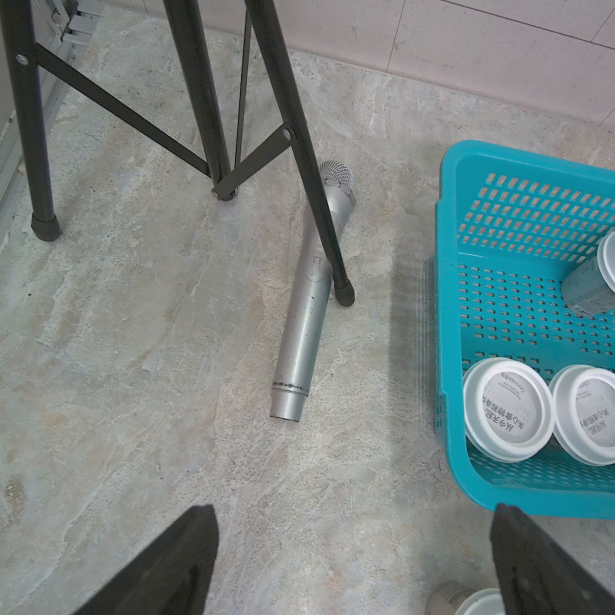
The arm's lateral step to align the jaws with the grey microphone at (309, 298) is 4.2 centimeters to the left.
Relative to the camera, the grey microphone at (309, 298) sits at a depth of 29.7 centimeters.
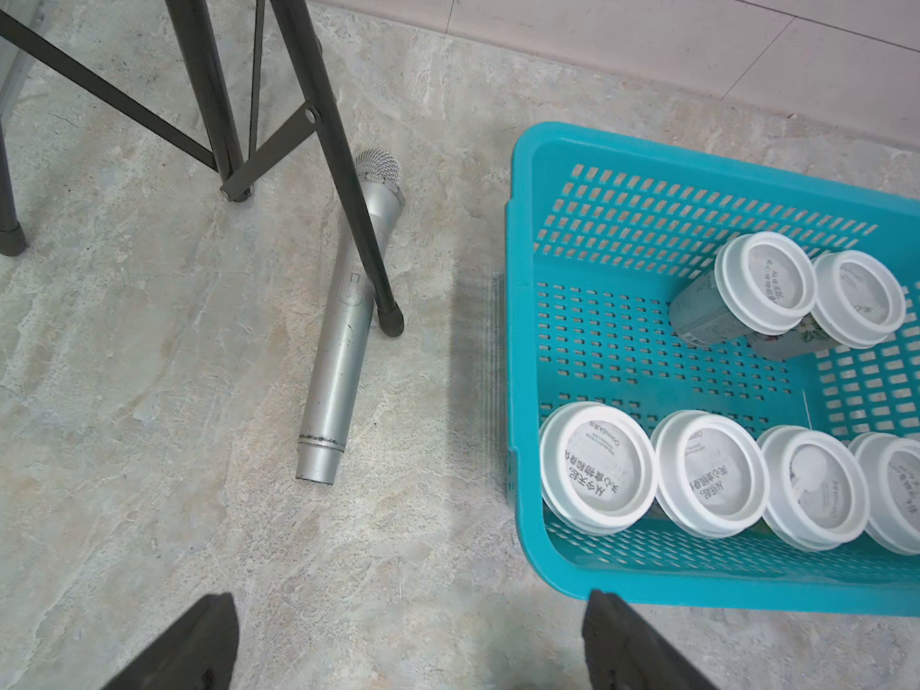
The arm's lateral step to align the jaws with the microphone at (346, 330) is 4.6 centimeters to the left.
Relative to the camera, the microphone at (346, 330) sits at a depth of 29.4 centimeters.
